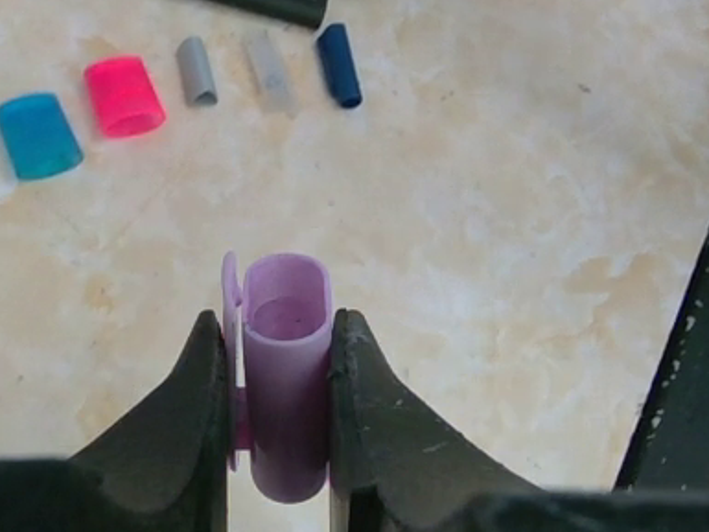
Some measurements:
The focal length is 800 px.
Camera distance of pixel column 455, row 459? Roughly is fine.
That's 8 cm.
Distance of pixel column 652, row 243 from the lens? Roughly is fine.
It's 38 cm away.
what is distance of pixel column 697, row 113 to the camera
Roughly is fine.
About 43 cm.
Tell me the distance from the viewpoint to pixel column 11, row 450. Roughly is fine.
The camera is 26 cm from pixel column 11, row 450.
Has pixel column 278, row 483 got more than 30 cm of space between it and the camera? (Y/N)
N
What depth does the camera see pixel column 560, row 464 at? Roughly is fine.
Maybe 33 cm.
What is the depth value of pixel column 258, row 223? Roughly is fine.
Close to 33 cm.
